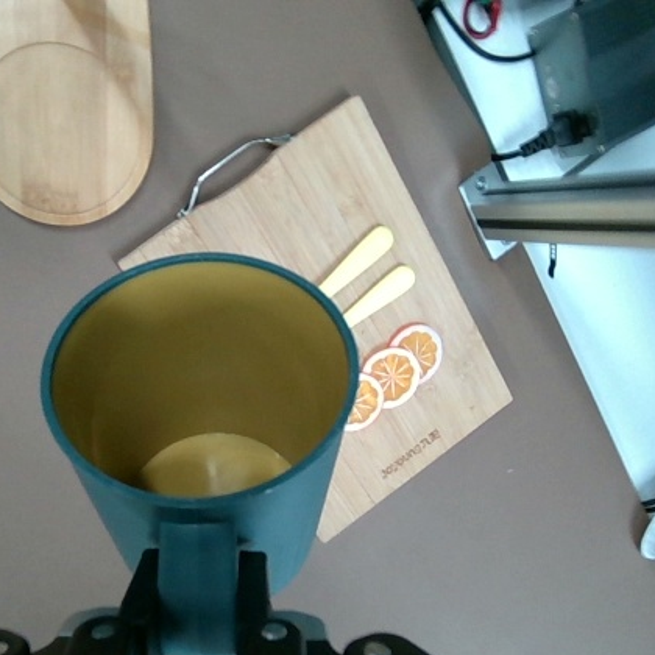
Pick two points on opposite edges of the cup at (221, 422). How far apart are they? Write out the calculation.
Actual span ≈ 10.1 cm
Endpoints: (143, 265), (297, 572)
Span in the image = √((297 − 143)² + (572 − 265)²) = 343 px
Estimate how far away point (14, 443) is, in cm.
50.3
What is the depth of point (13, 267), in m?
0.469
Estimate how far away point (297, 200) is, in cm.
49.5
